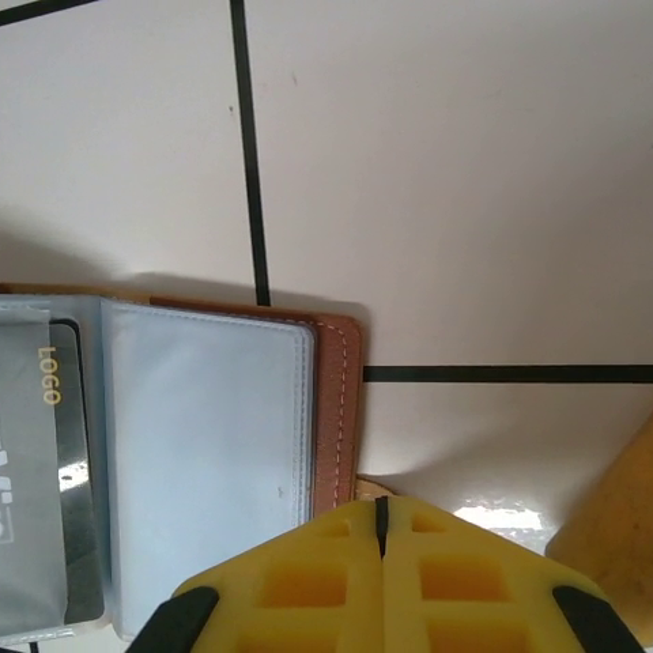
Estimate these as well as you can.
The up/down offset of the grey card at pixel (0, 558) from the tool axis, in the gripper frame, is 4.7 centimetres down.
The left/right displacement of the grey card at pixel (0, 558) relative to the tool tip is 10.2 centimetres to the left.
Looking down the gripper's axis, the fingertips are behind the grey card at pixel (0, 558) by 3.3 centimetres.
